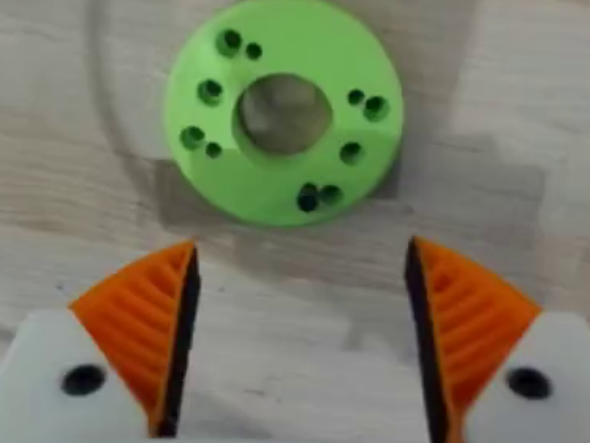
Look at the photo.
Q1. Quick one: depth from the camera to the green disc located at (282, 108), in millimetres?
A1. 230 millimetres

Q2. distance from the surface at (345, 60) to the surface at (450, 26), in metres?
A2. 0.045 metres

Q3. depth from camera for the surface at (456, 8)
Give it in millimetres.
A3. 215 millimetres

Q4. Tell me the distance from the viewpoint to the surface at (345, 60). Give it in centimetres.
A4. 20.4 centimetres

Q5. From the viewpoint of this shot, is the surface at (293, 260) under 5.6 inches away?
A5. No

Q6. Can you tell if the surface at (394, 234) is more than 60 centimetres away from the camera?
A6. No

